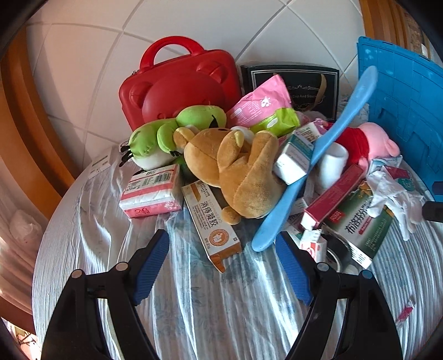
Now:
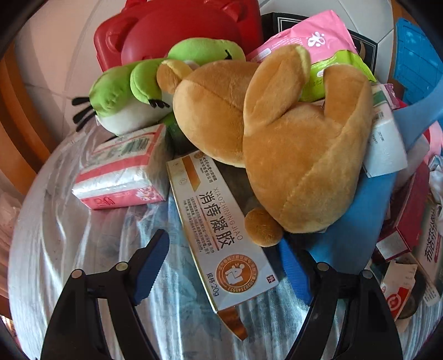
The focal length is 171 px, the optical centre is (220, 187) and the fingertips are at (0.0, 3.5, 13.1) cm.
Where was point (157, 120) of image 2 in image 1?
[172, 160]
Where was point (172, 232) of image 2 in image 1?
[187, 224]
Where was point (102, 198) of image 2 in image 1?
[141, 209]
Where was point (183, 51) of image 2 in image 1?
[186, 118]
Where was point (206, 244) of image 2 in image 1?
[204, 225]
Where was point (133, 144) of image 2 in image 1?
[161, 176]
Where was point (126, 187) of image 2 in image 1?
[160, 201]
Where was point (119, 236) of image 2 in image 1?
[153, 230]
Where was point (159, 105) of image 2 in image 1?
[176, 154]
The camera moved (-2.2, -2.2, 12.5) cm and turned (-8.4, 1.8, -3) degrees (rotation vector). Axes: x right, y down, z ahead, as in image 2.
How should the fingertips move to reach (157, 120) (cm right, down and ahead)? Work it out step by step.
In image 1: (172, 160)
Lens distortion: too large to triangulate
Depth by eye ≈ 18.8 cm
Right of the camera ≈ -7.8 cm
Down from the camera ≈ -8.3 cm
Offset = (right, down, depth) − fingertips = (-7.8, -8.3, 18.8) − (0.0, 3.5, 13.1) = (-7.8, -11.8, 5.7) cm
Between the fingers? no
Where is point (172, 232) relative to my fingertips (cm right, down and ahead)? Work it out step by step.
In image 1: (187, 224)
Lens distortion: small
Without the rotation = (187, 224) rotated by (8.4, -1.8, 3) degrees = (181, 197)
Shift in y = 197 − 232 = -35 px
Pixels from centre = 197 − 187 = 10 px
Depth = (focal length × move down − pixels from centre × move ahead) ÷ shift = (171 × (-2.2) − 10 × 12.5) ÷ (-35) = (-376.2 − 125) ÷ (-35) = -501.2 ÷ (-35) = 14.3 cm
Right of the camera ≈ -4.2 cm
Down from the camera ≈ 3.9 cm
Offset = (right, down, depth) − fingertips = (-4.2, 3.9, 14.3) − (0.0, 3.5, 13.1) = (-4.2, 0.4, 1.2) cm
Between the fingers? maybe
